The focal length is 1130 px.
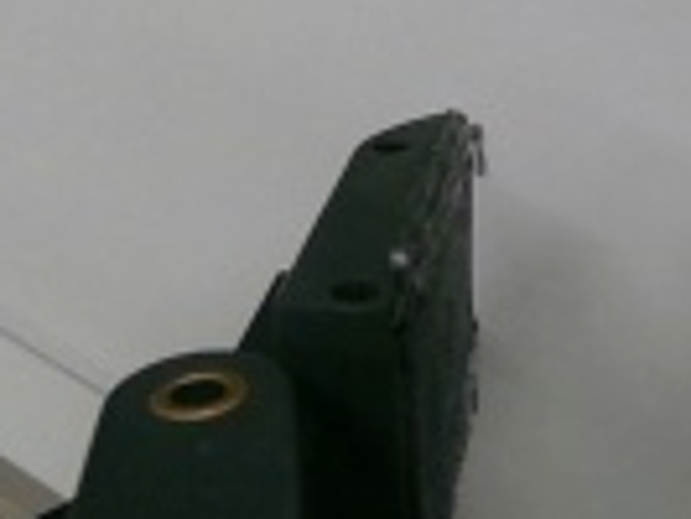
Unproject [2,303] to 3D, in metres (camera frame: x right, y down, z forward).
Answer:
(-0.034, 0.004, 0.124)

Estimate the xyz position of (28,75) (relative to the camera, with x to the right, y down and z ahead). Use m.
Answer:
(-0.036, -0.022, 0.142)

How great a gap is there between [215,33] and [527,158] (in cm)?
4.3

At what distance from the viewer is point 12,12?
14.9cm

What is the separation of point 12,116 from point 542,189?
6.1cm

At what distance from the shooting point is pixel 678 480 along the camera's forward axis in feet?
0.341

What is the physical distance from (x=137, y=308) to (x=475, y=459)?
38mm

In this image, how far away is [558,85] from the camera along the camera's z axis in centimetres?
13.4

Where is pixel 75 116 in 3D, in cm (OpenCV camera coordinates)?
(-3.0, -1.7, 13.8)

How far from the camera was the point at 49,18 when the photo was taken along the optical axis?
0.147 metres

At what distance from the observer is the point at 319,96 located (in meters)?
0.137

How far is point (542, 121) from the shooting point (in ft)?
0.430

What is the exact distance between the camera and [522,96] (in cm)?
13.4

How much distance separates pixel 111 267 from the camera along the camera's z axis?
0.125 metres

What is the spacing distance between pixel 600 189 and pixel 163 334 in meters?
0.049

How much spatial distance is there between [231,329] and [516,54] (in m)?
0.049

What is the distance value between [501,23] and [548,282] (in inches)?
1.57

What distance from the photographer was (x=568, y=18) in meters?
0.141
